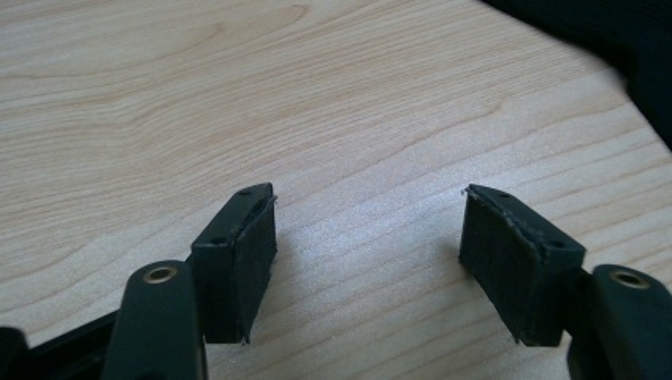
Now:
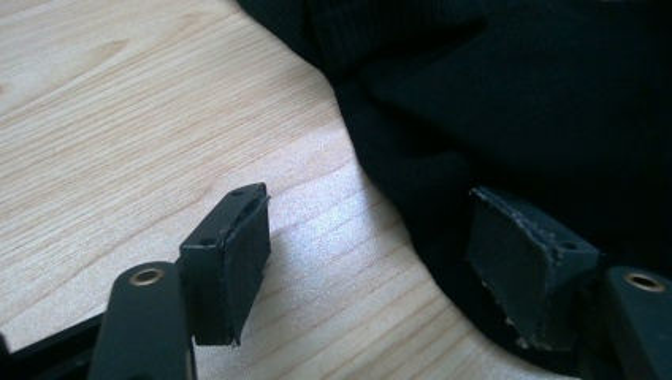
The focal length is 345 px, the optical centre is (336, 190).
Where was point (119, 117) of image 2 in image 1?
[406, 42]
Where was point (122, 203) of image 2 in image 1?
[426, 105]
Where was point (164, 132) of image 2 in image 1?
[447, 58]
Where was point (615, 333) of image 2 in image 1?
on the gripper
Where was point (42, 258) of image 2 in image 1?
[372, 133]
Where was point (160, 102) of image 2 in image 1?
[438, 35]
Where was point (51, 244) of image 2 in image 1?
[376, 124]
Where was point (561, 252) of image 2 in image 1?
on the gripper
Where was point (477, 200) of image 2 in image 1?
on the gripper
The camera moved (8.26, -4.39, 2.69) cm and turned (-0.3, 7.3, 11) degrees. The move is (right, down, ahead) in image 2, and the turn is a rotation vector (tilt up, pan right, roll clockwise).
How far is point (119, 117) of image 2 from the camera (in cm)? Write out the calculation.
In image 1: (406, 42)
Lens distortion: small
Corrected for the turn = (406, 42) rotated by (0.3, -7.3, -11) degrees = (332, 35)
Shift in x = 332 − 119 = 213 px
Pixels from centre = 332 − 336 = -4 px
Depth = (focal length × move right − pixels from centre × move ahead) / shift = (345 × 8.26 − (-4) × 2.69) / 213 = (2849.7 − (-10.76)) / 213 = 2860.46 / 213 = 13.4 cm
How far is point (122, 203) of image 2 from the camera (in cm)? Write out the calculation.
In image 1: (426, 105)
Lens distortion: small
Corrected for the turn = (426, 105) rotated by (0.3, -7.3, -11) degrees = (363, 94)
Shift in x = 363 − 122 = 241 px
Pixels from centre = 363 − 336 = 27 px
Depth = (focal length × move right − pixels from centre × move ahead) / shift = (345 × 8.26 − 27 × 2.69) / 241 = (2849.7 − 72.63) / 241 = 2777.07 / 241 = 11.5 cm
